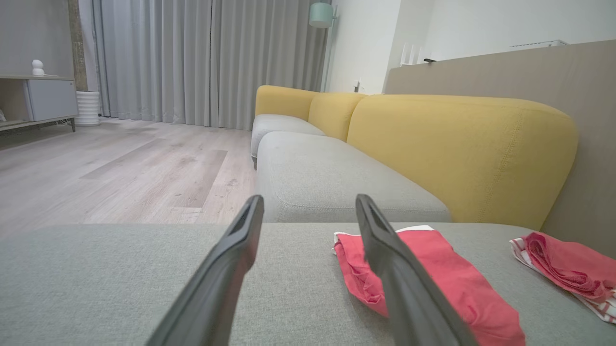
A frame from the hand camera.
farther from viewpoint the plump yellow backrest at x=457, y=154 vs the surface at x=384, y=133 ... surface at x=384, y=133
farther from viewpoint the surface at x=378, y=175 vs the surface at x=177, y=181 ... surface at x=177, y=181
farther from viewpoint the surface at x=481, y=73 vs the surface at x=442, y=121 ... surface at x=481, y=73
farther from viewpoint the surface at x=496, y=41 vs the surface at x=547, y=257 ... surface at x=496, y=41
